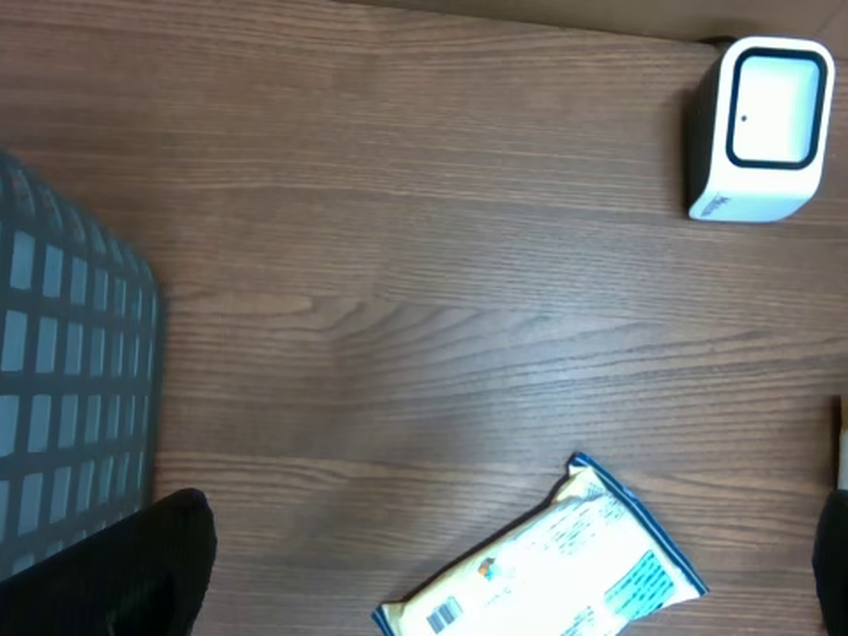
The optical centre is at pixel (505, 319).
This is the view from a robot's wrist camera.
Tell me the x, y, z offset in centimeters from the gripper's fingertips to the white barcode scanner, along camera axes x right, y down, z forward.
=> 18.7, -18.5, 32.3
